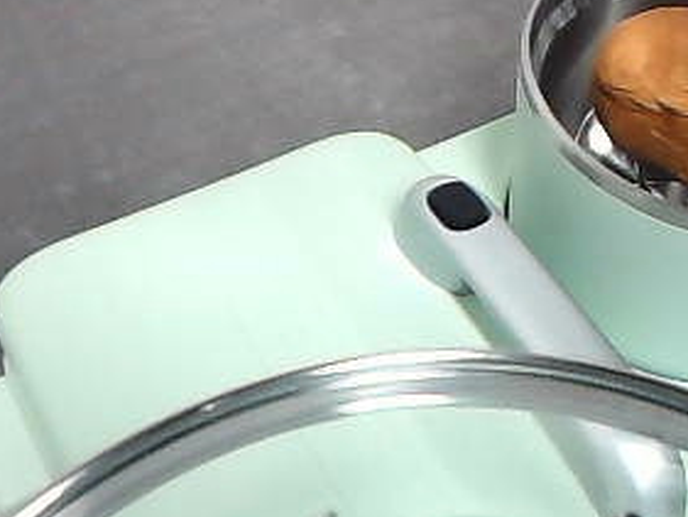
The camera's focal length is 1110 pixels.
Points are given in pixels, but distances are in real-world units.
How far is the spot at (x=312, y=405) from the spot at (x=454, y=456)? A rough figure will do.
7 inches
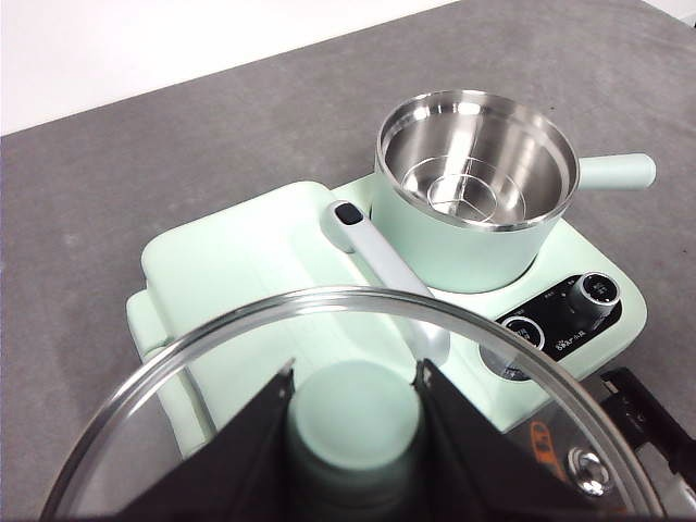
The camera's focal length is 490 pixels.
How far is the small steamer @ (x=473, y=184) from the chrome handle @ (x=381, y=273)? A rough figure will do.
6 inches
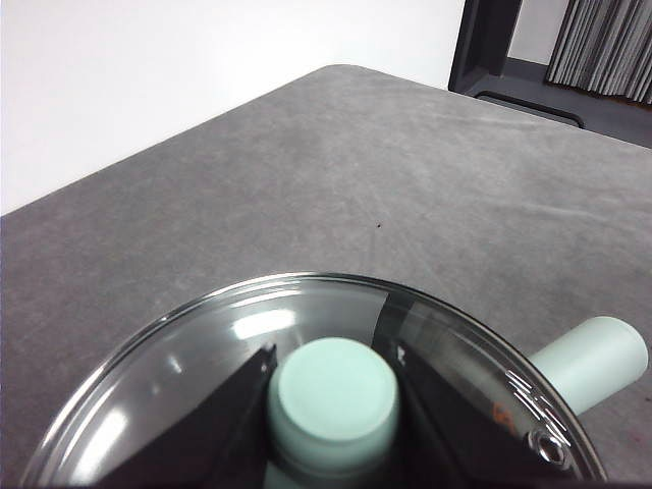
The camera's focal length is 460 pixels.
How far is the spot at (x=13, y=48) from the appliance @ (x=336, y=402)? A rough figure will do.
18 inches
